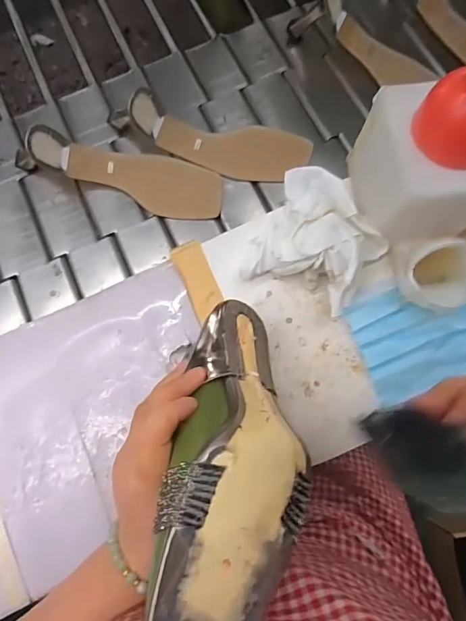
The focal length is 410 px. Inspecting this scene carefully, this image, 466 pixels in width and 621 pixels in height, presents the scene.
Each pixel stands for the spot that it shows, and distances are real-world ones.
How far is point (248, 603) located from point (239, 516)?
45 mm

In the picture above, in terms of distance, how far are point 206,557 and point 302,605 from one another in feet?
0.318

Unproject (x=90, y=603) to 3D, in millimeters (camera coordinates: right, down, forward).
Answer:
(-96, 197, 274)

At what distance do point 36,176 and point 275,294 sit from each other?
1.172 feet

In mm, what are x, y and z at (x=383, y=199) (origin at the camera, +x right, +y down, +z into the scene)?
(143, -106, 387)

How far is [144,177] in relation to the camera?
1.698 feet

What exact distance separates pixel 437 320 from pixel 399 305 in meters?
0.038

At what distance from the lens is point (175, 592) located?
7.81 inches

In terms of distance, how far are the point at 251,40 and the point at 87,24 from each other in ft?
1.449

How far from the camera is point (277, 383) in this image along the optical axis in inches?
15.86

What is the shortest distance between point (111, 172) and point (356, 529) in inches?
19.95

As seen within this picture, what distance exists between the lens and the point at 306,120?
545 mm

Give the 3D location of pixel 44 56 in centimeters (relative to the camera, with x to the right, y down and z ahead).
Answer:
(-37.9, -51.3, 82.0)

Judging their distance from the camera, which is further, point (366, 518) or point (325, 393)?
point (366, 518)

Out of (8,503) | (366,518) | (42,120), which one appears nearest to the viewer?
(8,503)

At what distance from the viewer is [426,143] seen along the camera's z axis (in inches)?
13.36

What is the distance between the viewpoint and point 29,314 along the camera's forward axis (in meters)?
0.473

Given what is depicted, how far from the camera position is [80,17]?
0.822m

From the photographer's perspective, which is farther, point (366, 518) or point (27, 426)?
point (366, 518)

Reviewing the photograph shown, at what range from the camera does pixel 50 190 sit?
20.54 inches

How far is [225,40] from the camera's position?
22.91 inches

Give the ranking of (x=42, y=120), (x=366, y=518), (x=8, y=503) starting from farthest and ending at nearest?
(x=42, y=120) → (x=366, y=518) → (x=8, y=503)

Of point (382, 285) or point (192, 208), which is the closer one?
point (382, 285)
